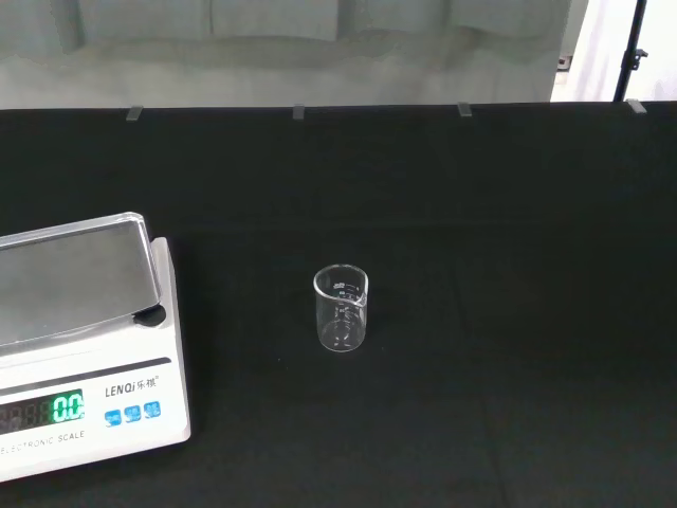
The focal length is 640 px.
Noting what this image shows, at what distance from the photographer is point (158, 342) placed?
59.2 cm

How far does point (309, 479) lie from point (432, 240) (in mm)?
350

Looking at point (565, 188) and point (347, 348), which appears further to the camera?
point (565, 188)

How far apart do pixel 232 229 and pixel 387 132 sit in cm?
31.9

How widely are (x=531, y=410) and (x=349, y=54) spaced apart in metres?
0.843

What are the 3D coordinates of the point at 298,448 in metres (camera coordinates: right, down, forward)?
(-0.037, 0.170, 0.569)

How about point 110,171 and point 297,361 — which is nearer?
point 297,361

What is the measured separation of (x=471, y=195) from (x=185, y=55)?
65.8cm

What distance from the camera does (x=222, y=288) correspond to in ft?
2.376

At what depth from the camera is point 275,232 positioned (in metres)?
0.801

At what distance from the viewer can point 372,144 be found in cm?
96.4

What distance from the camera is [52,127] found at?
98.6 centimetres

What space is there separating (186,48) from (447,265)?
0.736 m

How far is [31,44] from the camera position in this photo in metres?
1.203

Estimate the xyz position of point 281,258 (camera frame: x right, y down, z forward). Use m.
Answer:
(-0.071, 0.004, 0.763)

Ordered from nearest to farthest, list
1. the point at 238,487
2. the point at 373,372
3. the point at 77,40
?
the point at 238,487 → the point at 373,372 → the point at 77,40

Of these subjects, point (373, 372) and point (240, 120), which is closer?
point (373, 372)

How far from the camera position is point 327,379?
0.628m

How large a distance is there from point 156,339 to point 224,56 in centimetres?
78.3

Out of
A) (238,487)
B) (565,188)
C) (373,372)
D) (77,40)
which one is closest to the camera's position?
(238,487)

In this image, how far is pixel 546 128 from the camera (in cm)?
100.7

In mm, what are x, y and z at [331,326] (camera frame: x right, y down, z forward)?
(-10, 71, 639)

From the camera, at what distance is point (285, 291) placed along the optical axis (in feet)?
2.367
